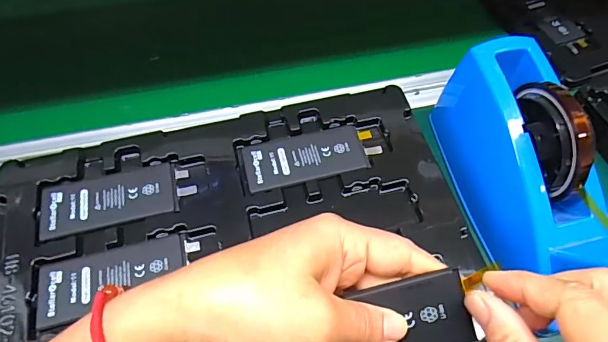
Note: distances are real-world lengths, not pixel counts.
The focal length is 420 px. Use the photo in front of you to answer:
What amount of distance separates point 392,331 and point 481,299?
4.6cm

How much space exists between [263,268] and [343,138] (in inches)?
7.45

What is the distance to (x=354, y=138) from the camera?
35.3 cm

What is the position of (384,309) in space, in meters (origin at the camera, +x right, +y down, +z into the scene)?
(0.040, 0.069, 0.214)

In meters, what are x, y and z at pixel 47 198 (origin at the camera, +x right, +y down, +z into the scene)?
(-0.191, 0.021, 0.325)

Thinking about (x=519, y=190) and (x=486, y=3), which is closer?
(x=519, y=190)

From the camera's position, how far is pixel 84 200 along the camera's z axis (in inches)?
12.83

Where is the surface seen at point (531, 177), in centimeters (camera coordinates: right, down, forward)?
(16.4, 0.4, 30.1)

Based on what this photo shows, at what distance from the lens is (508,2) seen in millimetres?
504

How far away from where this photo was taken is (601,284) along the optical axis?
0.593 ft

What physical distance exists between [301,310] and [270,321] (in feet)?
0.044

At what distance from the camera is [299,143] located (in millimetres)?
350

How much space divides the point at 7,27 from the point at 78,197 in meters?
0.644

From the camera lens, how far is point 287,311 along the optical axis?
17.7 centimetres

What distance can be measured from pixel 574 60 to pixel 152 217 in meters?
0.460

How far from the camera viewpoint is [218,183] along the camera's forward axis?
0.333 metres

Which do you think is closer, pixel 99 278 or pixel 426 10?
pixel 99 278

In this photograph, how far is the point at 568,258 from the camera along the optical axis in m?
0.293

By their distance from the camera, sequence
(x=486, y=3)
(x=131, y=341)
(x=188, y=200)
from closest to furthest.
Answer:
(x=131, y=341) < (x=188, y=200) < (x=486, y=3)

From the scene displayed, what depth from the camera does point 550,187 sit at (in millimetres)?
302

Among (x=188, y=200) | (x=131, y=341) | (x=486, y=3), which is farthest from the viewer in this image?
(x=486, y=3)

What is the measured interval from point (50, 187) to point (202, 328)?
219mm
